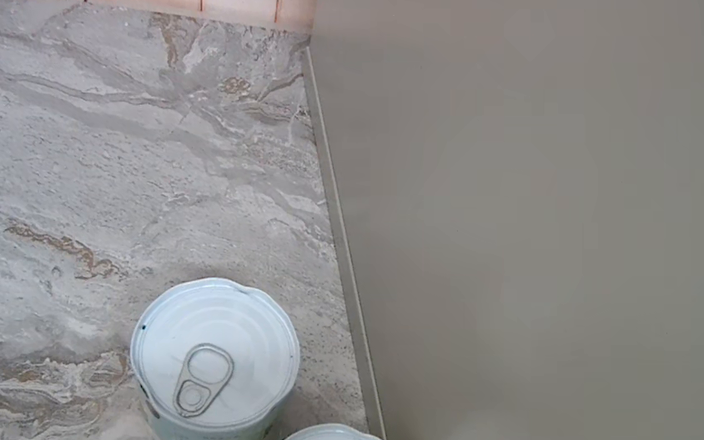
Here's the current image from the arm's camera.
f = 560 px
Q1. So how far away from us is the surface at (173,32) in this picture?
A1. From the viewpoint of this photo, the surface at (173,32) is 18.9 inches away.

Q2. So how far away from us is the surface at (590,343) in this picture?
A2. From the viewpoint of this photo, the surface at (590,343) is 6.0 inches away.

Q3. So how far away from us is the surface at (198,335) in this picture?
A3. From the viewpoint of this photo, the surface at (198,335) is 10.3 inches away.

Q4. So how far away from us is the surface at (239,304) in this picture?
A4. From the viewpoint of this photo, the surface at (239,304) is 10.8 inches away.

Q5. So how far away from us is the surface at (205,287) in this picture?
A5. From the viewpoint of this photo, the surface at (205,287) is 10.8 inches away.

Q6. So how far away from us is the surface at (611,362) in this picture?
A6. From the viewpoint of this photo, the surface at (611,362) is 5.7 inches away.

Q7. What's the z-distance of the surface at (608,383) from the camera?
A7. The depth of the surface at (608,383) is 5.7 inches.

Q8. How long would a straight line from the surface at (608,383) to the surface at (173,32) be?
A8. A string stretched from the surface at (608,383) to the surface at (173,32) would measure 16.9 inches.

